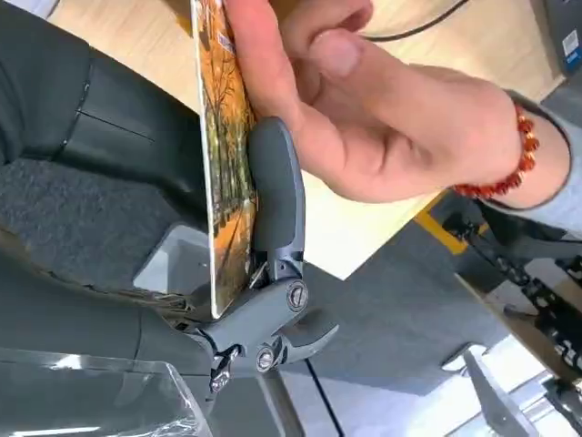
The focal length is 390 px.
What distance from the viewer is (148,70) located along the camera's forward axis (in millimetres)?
301

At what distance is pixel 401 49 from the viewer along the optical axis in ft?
1.55

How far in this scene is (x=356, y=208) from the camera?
51.1cm

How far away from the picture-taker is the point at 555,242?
3.340 feet

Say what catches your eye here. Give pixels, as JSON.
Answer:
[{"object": "card", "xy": [228, 182]}]

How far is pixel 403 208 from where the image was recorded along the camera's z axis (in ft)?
1.80
